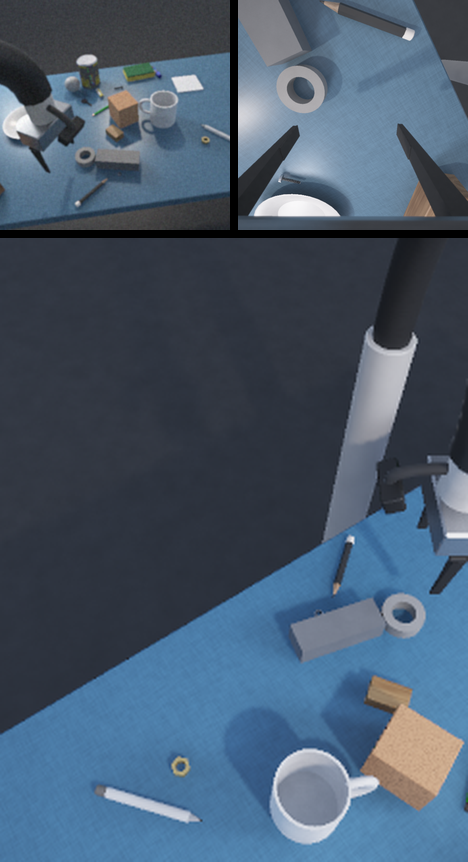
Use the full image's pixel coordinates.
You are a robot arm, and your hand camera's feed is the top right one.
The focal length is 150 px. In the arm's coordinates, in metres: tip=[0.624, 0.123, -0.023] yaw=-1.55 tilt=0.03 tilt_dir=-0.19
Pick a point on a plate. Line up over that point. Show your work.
Plate: pixel (294, 206)
Going straight down, the gripper lands at: (349, 107)
Gap right in the image: about -0.109 m
Gap up in the image: about -0.191 m
Image right, in the arm's axes = (cos(yaw), sin(yaw)) = (cos(-1.55), sin(-1.55)) = (0.021, -1.000)
Image up, in the arm's axes = (-sin(yaw), cos(yaw)) = (1.000, 0.021)
Move = gap right * image right + gap up * image up = -0.109 * (0.021, -1.000) + (-0.191) * (1.000, 0.021) = (-0.193, 0.105) m
Target = tip + move = (0.624, 0.123) + (-0.193, 0.105) = (0.431, 0.228) m
Distance to move = sqrt((-0.193)^2 + 0.105^2) = 0.220 m
Lined up to begin with (within 0.02 m)? 0.220 >= 0.02, so no
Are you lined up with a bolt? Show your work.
Bolt: pixel (288, 179)
Going straight down, the gripper lands at: (349, 107)
Gap right in the image: about -0.105 m
Gap up in the image: about -0.121 m
Image right, in the arm's axes = (cos(yaw), sin(yaw)) = (cos(-1.55), sin(-1.55)) = (0.021, -1.000)
Image up, in the arm's axes = (-sin(yaw), cos(yaw)) = (1.000, 0.021)
Move = gap right * image right + gap up * image up = -0.105 * (0.021, -1.000) + (-0.121) * (1.000, 0.021) = (-0.123, 0.102) m
Target = tip + move = (0.624, 0.123) + (-0.123, 0.102) = (0.501, 0.225) m
Distance to move = sqrt((-0.123)^2 + 0.102^2) = 0.160 m
Lined up (within 0.02 m)? 0.160 >= 0.02, so no
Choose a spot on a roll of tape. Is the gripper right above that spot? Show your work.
Roll of tape: pixel (290, 94)
Going straight down, the gripper lands at: (349, 107)
Gap right in the image: about -0.070 m
Gap up in the image: about 0.024 m
Image right, in the arm's axes = (cos(yaw), sin(yaw)) = (cos(-1.55), sin(-1.55)) = (0.021, -1.000)
Image up, in the arm's axes = (-sin(yaw), cos(yaw)) = (1.000, 0.021)
Move = gap right * image right + gap up * image up = -0.070 * (0.021, -1.000) + 0.024 * (1.000, 0.021) = (0.023, 0.071) m
Target = tip + move = (0.624, 0.123) + (0.023, 0.071) = (0.647, 0.194) m
Distance to move = sqrt(0.023^2 + 0.071^2) = 0.075 m
Lined up (within 0.02 m)? 0.075 >= 0.02, so no
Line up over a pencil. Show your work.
Pencil: pixel (370, 19)
Going straight down, the gripper lands at: (349, 107)
Gap right in the image: about 0.026 m
Gap up in the image: about 0.098 m
Image right, in the arm's axes = (cos(yaw), sin(yaw)) = (cos(-1.55), sin(-1.55)) = (0.021, -1.000)
Image up, in the arm's axes = (-sin(yaw), cos(yaw)) = (1.000, 0.021)
Move = gap right * image right + gap up * image up = 0.026 * (0.021, -1.000) + 0.098 * (1.000, 0.021) = (0.099, -0.024) m
Target = tip + move = (0.624, 0.123) + (0.099, -0.024) = (0.723, 0.099) m
Distance to move = sqrt(0.099^2 + (-0.024)^2) = 0.102 m
Lined up to begin with (within 0.02 m)? 0.102 >= 0.02, so no
